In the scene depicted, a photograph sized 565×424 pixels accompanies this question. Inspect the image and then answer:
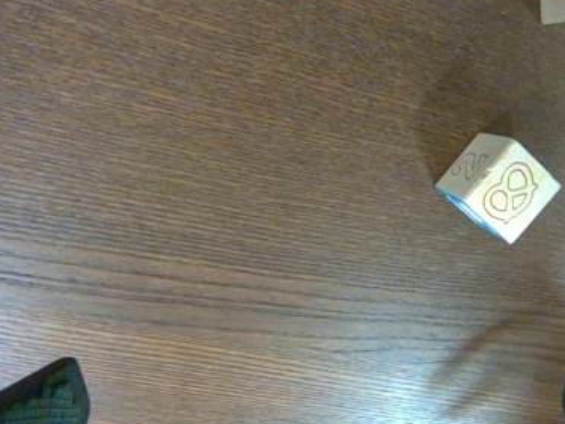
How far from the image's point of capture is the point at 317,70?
0.646 feet

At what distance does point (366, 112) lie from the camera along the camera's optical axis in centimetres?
20.2

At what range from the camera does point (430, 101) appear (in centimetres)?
20.2

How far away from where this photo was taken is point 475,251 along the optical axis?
0.720ft

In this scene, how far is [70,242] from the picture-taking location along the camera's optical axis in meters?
0.208

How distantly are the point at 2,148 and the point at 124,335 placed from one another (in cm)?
9.0

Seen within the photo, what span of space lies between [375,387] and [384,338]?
0.084ft

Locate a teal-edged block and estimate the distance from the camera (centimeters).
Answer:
[496,186], 18.0 centimeters

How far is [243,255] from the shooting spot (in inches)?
8.40

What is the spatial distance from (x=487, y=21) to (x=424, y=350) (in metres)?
0.151

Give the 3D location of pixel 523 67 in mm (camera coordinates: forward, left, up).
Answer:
(201, -104, 62)

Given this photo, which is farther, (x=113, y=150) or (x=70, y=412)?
(x=113, y=150)

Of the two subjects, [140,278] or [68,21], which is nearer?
[68,21]

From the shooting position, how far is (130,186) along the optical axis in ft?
0.669

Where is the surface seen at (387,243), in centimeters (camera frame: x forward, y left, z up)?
(21.6, -4.7, -1.4)

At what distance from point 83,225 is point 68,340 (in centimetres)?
5.2

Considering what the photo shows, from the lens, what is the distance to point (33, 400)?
0.082m

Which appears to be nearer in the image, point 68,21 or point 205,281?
point 68,21
